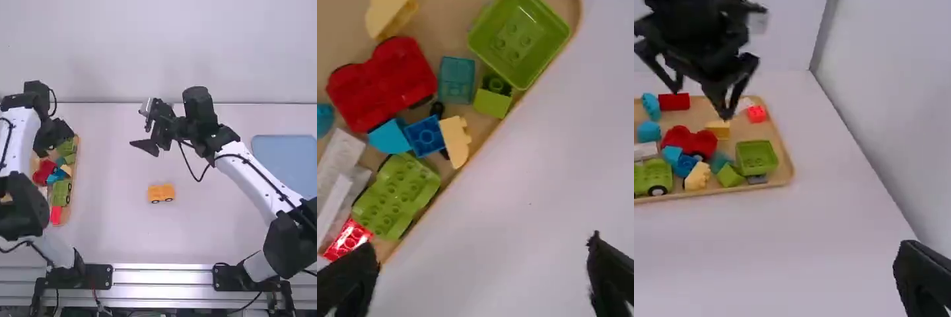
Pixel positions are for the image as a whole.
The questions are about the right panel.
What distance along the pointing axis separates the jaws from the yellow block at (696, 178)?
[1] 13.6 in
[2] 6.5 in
1
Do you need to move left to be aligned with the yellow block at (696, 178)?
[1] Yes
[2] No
1
